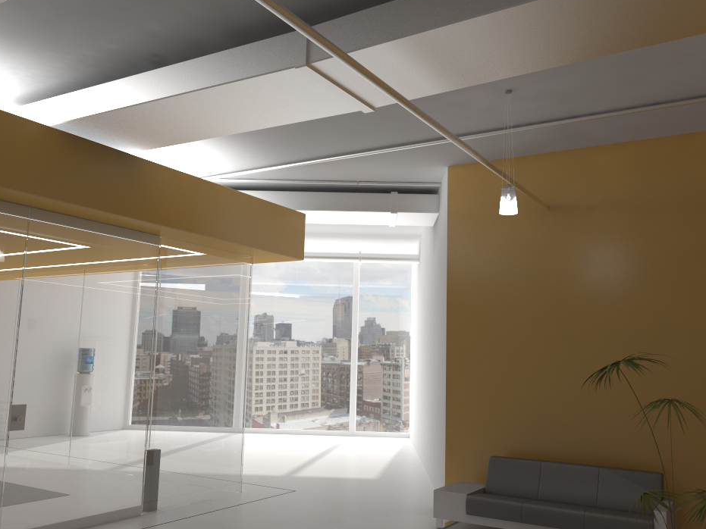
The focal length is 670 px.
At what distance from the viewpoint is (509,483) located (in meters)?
7.68

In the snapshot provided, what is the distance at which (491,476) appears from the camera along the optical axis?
7827mm

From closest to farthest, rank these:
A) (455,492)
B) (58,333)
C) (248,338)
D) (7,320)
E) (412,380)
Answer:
1. (7,320)
2. (58,333)
3. (455,492)
4. (248,338)
5. (412,380)

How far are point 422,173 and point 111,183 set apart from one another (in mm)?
4345

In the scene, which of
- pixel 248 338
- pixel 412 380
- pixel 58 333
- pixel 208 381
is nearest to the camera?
pixel 58 333

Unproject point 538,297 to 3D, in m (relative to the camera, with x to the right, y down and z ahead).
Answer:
(2.28, 0.41, 8.28)

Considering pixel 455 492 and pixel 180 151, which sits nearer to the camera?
pixel 455 492

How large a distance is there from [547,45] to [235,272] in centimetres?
577

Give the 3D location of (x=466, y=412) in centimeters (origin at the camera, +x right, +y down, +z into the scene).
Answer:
(145, 189, 856)

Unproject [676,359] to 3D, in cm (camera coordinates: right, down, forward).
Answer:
(355, 105, 738)

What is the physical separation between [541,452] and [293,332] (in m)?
9.74

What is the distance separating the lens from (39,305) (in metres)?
6.83

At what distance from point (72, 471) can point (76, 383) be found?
35.9 inches

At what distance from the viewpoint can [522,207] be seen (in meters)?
8.54

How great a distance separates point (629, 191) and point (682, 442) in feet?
9.42

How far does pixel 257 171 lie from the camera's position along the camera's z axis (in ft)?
31.2

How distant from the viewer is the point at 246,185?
1048 cm

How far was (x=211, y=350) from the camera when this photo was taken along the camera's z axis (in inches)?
350

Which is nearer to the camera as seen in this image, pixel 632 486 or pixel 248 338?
pixel 632 486

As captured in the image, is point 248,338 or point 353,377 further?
point 353,377

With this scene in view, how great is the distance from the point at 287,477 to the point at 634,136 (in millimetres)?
7032

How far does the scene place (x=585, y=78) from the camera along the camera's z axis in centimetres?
627

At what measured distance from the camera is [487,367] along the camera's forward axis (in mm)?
8501
